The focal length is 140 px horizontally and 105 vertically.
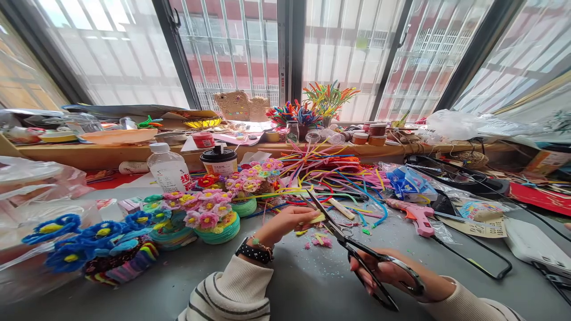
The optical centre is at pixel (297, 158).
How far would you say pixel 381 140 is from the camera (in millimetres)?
600

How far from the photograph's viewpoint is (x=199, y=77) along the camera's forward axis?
37.70 inches

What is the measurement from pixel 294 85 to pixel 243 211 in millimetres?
1068

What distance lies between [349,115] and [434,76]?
766mm

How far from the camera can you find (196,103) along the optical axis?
101.7 centimetres

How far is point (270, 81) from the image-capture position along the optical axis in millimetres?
1010

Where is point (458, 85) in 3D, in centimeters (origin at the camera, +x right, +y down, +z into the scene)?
(125.5, -75.6, 110.5)

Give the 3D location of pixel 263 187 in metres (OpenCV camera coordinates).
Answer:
(-0.097, 0.110, 0.400)

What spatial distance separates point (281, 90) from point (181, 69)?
0.634 meters

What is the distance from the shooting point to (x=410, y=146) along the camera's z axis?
0.629 meters

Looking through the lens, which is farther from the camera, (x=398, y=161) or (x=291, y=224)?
(x=398, y=161)

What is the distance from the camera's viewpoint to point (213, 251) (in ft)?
0.891

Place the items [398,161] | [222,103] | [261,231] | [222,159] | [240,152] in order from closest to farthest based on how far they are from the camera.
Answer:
[261,231] → [222,159] → [240,152] → [398,161] → [222,103]

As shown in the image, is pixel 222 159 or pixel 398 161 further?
pixel 398 161

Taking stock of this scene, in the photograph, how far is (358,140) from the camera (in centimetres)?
62.2

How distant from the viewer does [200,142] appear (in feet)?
1.519

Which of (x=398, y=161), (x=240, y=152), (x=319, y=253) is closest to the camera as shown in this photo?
(x=319, y=253)

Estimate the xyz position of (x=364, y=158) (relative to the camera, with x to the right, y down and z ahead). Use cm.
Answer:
(28.5, 0.2, 60.5)

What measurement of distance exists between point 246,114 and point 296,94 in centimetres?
41.0

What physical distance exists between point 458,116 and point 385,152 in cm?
47.9

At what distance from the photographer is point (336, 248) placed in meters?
0.282

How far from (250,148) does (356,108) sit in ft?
3.356

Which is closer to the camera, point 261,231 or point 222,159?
point 261,231
